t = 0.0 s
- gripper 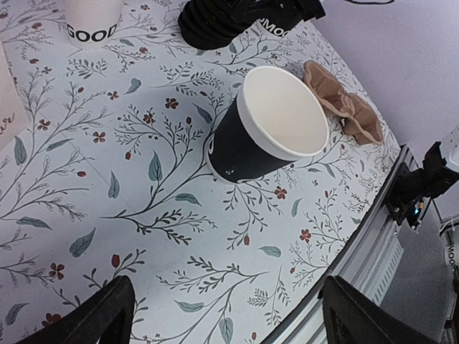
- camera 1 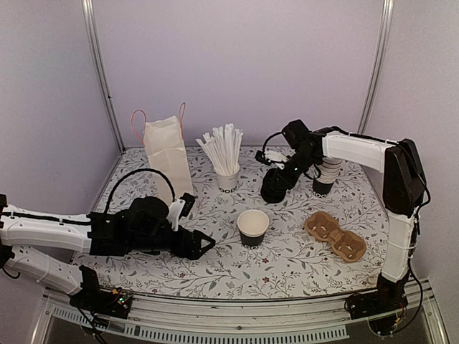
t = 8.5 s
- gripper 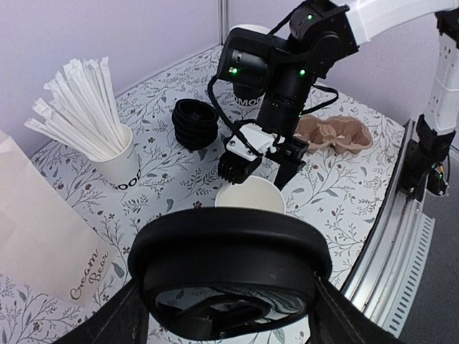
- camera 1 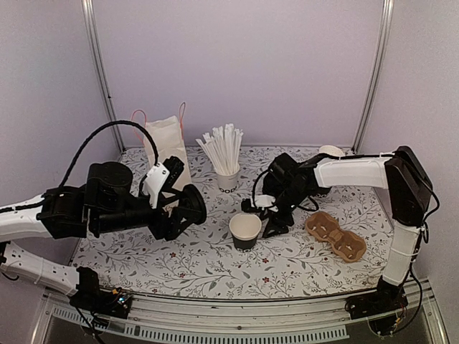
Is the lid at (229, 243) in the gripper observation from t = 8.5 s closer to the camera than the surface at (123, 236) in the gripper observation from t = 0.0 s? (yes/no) yes
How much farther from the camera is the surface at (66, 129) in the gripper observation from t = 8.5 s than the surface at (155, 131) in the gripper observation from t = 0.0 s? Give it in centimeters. 5.2
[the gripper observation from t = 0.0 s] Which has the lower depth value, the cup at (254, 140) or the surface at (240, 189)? cup at (254, 140)
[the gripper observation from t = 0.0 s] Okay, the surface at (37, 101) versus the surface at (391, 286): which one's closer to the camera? surface at (37, 101)
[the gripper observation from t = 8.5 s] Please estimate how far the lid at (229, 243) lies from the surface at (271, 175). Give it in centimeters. 39.6
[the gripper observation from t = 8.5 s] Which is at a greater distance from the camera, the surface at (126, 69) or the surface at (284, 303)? surface at (126, 69)
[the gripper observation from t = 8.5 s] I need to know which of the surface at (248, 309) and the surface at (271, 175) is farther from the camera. surface at (271, 175)
